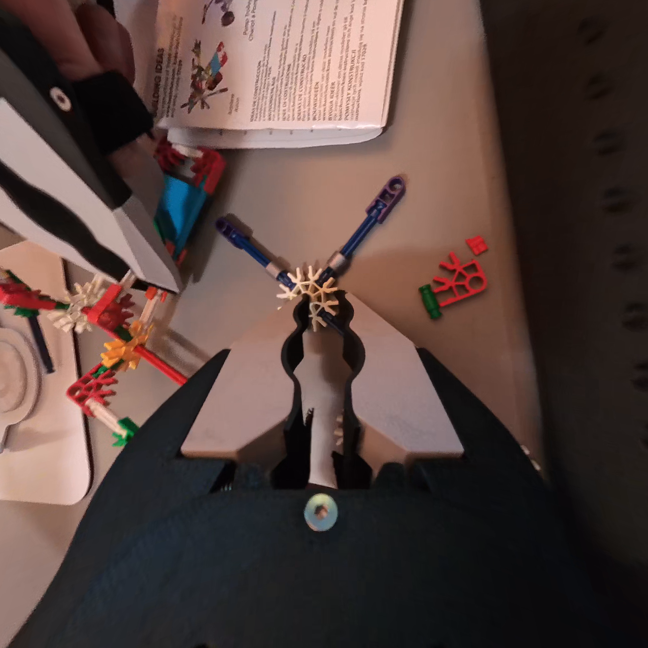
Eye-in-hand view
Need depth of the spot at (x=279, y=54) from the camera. ~0.144 metres.
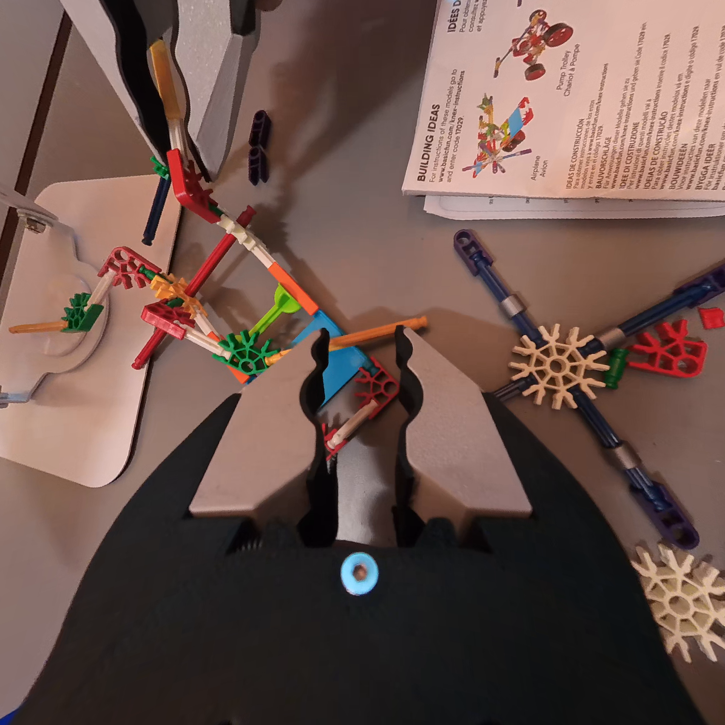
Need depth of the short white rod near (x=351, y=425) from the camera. ~0.155 metres.
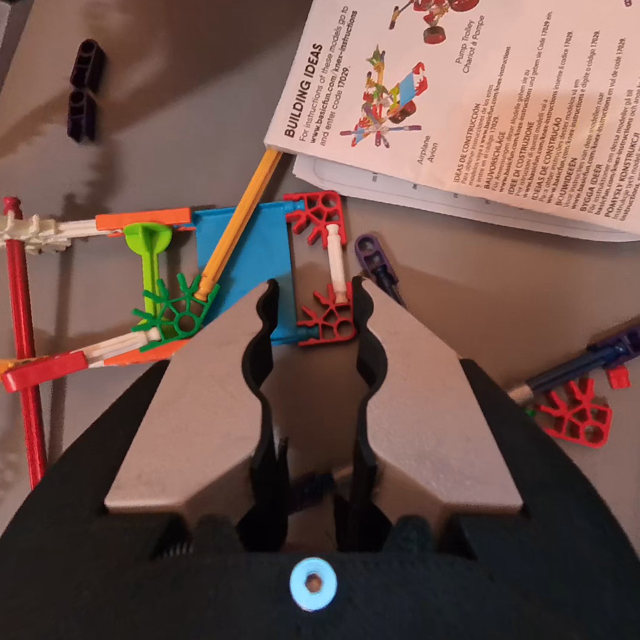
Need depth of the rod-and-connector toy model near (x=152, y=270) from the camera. ~0.151 metres.
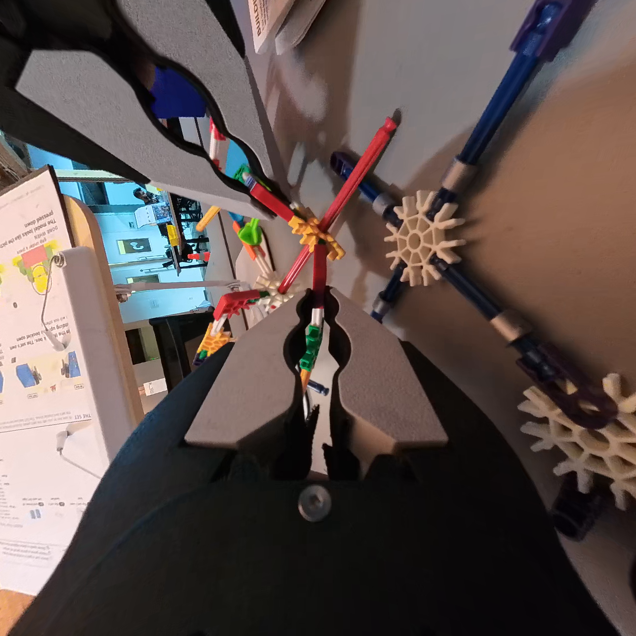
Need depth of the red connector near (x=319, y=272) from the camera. ~0.128 metres.
